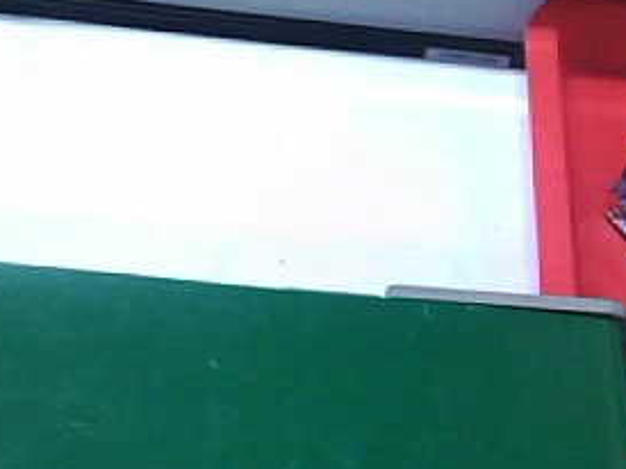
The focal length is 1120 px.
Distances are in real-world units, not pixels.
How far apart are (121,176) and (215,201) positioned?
3.9cm

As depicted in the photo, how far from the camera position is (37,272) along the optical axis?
34.1 centimetres

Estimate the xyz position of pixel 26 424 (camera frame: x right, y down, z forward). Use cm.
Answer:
(-8.0, 5.3, 31.3)

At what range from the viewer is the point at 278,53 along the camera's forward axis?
1.654 ft

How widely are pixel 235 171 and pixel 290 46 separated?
0.252 feet

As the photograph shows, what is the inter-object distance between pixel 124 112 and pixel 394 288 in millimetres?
178

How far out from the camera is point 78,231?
0.437 metres

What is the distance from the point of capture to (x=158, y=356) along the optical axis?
32.9 cm

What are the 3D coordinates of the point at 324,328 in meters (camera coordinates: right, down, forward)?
(0.003, 0.029, 0.339)

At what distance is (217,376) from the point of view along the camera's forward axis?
326 millimetres

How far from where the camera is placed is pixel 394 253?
17.48 inches

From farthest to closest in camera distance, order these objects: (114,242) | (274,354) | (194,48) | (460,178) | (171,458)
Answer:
1. (194,48)
2. (460,178)
3. (114,242)
4. (274,354)
5. (171,458)

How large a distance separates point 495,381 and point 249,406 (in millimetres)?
74

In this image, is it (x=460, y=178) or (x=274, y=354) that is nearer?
(x=274, y=354)

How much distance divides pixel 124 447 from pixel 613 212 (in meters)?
0.236

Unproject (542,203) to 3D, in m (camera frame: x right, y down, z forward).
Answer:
(0.087, -0.011, 0.424)

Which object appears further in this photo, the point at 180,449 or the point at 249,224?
the point at 249,224

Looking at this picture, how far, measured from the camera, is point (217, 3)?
0.502 metres

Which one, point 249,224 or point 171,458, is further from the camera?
point 249,224

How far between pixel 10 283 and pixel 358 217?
0.160 meters

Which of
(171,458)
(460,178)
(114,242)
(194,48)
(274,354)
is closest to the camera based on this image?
(171,458)

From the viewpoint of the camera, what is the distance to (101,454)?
12.20 inches

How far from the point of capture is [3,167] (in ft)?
1.487
